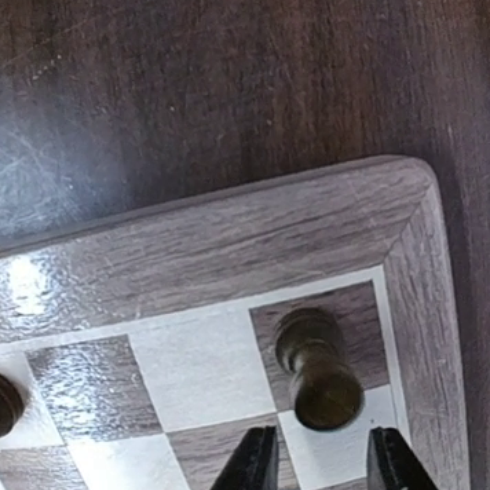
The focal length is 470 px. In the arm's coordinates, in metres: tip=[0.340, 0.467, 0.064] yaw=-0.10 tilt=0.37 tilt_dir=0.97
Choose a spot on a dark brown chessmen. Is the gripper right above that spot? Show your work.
Dark brown chessmen: at (310, 348)
Spot straight below the gripper: (307, 405)
Offset right in the picture: about -0.002 m
Offset up in the picture: about 0.024 m
Picture right, in the arm's axes = (cos(yaw), sin(yaw)) = (cos(-0.10), sin(-0.10)) = (0.995, -0.100)
Picture up, in the arm's axes = (-sin(yaw), cos(yaw)) = (0.100, 0.995)
Move = offset right * picture right + offset up * picture up = -0.002 * (0.995, -0.100) + 0.024 * (0.100, 0.995) = (0.000, 0.024) m
Target = tip + move = (0.340, 0.467) + (0.000, 0.024) = (0.340, 0.491) m
Distance to move = sqrt(0.000^2 + 0.024^2) = 0.024 m
Lined up (within 0.02 m)? 0.024 >= 0.02, so no
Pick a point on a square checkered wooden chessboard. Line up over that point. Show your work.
Square checkered wooden chessboard: at (141, 408)
Spot straight below the gripper: (307, 405)
Offset right in the picture: about -0.044 m
Offset up in the picture: about 0.002 m
Picture right, in the arm's axes = (cos(yaw), sin(yaw)) = (cos(-0.10), sin(-0.10)) = (0.995, -0.100)
Picture up, in the arm's axes = (-sin(yaw), cos(yaw)) = (0.100, 0.995)
Move = offset right * picture right + offset up * picture up = -0.044 * (0.995, -0.100) + 0.002 * (0.100, 0.995) = (-0.044, 0.006) m
Target = tip + move = (0.340, 0.467) + (-0.044, 0.006) = (0.296, 0.473) m
Distance to move = sqrt((-0.044)^2 + 0.006^2) = 0.044 m
Lined up before the move (within 0.02 m)? 0.044 >= 0.02, so no
